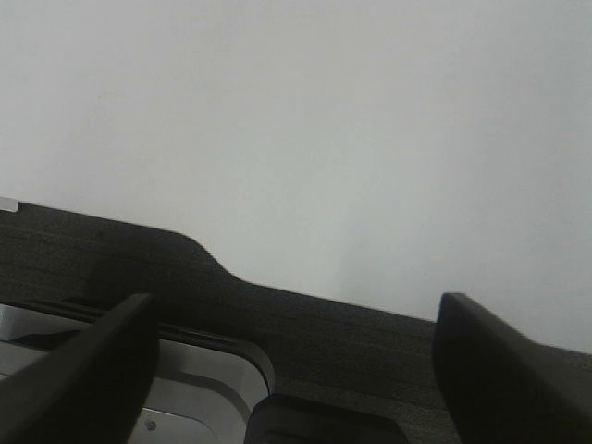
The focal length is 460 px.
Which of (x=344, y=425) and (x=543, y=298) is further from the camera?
(x=543, y=298)

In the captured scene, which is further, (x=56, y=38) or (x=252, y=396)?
(x=252, y=396)

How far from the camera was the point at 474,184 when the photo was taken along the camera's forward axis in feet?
1.046

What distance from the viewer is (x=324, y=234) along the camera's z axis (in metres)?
0.320

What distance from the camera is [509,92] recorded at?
0.326 m

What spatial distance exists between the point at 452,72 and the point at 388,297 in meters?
0.165

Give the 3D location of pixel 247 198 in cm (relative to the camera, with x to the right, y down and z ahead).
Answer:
(-3.5, -0.5, 32.6)

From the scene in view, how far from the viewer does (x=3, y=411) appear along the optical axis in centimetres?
6.8

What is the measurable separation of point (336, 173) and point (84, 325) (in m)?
0.573

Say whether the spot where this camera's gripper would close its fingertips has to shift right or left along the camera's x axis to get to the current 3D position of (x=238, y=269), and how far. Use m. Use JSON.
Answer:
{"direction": "left", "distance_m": 0.041}

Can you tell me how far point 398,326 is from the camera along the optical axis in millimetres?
1056

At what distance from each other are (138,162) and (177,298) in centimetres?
81.1

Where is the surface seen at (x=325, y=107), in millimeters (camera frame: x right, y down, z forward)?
(20, -70, 332)

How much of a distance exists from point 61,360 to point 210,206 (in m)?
0.245

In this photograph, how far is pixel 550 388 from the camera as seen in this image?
0.249 ft

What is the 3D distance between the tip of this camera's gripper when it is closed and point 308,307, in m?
0.968

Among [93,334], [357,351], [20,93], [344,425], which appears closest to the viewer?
[93,334]

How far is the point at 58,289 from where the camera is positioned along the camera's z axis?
1118 millimetres

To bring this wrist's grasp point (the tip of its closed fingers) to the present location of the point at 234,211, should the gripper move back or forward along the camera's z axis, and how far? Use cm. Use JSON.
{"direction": "forward", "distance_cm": 20.5}

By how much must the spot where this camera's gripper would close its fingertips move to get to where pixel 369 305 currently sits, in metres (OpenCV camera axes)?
(0.049, 0.036, 0.193)

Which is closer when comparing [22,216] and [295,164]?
[295,164]

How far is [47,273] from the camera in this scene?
1.122 meters

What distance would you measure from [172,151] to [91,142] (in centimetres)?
6.0

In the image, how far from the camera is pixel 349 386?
1.060m

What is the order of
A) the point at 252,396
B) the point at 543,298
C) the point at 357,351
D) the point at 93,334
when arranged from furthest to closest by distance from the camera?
the point at 357,351
the point at 252,396
the point at 543,298
the point at 93,334

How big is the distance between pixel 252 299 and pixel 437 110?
0.826 meters

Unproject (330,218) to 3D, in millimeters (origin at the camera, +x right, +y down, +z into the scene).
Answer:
(24, 9, 321)
